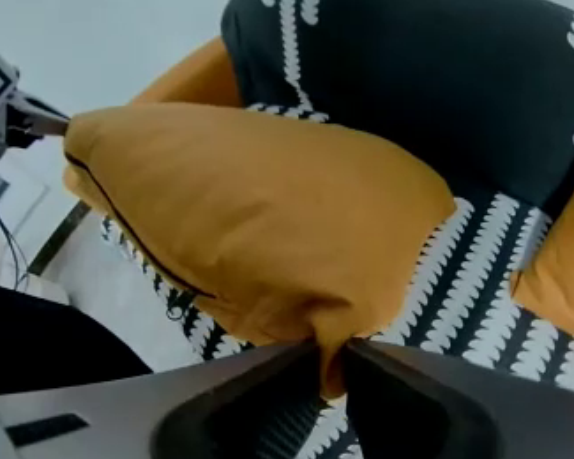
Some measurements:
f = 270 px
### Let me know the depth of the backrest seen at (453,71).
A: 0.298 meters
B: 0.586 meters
A

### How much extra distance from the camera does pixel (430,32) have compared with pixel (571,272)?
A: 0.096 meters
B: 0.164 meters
A

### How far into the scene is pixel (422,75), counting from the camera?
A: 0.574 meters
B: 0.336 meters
B

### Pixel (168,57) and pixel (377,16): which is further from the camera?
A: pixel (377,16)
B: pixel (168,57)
B

